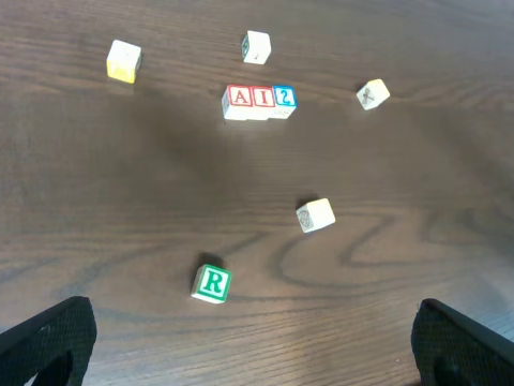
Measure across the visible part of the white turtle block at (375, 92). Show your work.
True span ≈ 4.0 cm
Edges: (360, 102), (384, 87)
Span in the image = sqrt((384 - 360)^2 + (102 - 87)^2) = 28 px
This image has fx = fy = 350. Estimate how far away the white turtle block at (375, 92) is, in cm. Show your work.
Depth = focal length * true span / span in the image = 350 * 4.0 / 28 = 50.0 cm
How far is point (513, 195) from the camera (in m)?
0.58
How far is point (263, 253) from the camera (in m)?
0.40
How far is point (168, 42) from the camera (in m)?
0.45
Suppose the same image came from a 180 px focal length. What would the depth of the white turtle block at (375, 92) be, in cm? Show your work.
Depth = focal length * true span / span in the image = 180 * 4.0 / 28 = 25.7 cm
